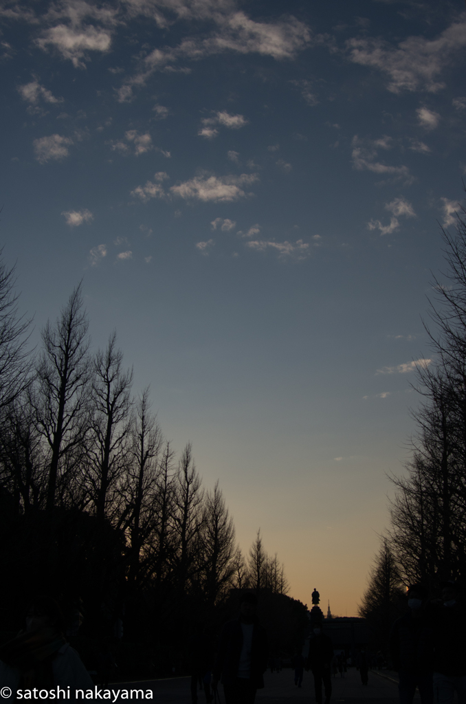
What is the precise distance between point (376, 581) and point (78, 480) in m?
41.7

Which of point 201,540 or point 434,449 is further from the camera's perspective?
point 201,540

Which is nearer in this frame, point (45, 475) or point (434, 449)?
point (45, 475)

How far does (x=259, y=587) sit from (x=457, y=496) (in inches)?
1749

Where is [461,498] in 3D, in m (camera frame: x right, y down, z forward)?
(7.15, 4.59, 18.36)

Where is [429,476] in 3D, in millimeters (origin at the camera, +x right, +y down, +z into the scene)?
(6589, 4174, 19625)

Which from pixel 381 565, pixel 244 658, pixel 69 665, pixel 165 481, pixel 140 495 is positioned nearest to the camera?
pixel 69 665

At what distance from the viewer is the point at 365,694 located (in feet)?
56.8

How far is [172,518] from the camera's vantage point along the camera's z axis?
3184 cm

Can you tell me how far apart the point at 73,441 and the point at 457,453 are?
44.1ft

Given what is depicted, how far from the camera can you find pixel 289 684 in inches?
958

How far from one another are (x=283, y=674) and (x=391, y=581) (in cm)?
1180

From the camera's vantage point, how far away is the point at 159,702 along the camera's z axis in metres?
12.6

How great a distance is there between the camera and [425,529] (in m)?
25.2

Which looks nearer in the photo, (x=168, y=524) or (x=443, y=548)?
(x=443, y=548)

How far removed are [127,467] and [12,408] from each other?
10799 mm

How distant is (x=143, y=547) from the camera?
28.8 meters

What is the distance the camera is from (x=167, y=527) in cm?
3022

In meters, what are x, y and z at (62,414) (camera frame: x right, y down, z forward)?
(-6.51, 2.40, 22.34)

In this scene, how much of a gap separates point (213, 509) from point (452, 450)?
24673mm

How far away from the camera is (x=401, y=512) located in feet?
89.2

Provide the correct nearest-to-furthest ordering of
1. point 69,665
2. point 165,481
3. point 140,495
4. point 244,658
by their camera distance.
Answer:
1. point 69,665
2. point 244,658
3. point 140,495
4. point 165,481

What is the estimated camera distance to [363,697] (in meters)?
15.9
